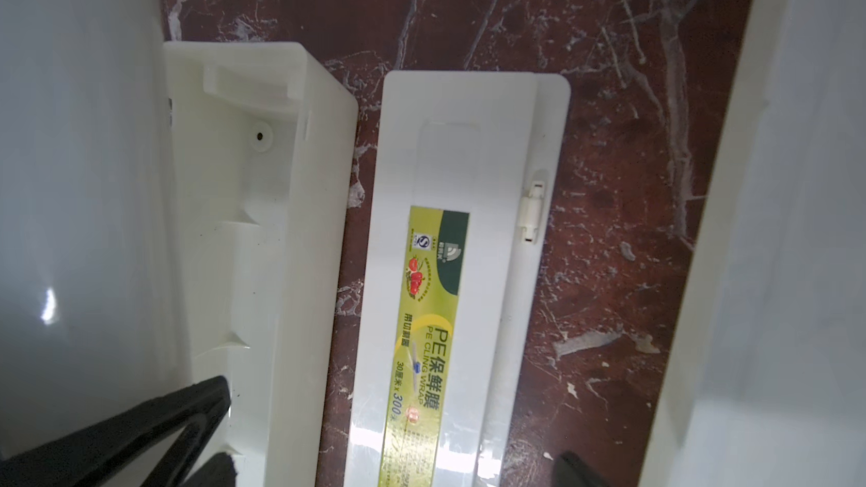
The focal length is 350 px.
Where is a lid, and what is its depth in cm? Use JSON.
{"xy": [444, 310], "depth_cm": 18.2}
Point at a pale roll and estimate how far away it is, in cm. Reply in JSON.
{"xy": [59, 194], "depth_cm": 9.1}
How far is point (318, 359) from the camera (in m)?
0.225
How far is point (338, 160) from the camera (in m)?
0.204
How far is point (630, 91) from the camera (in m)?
0.173
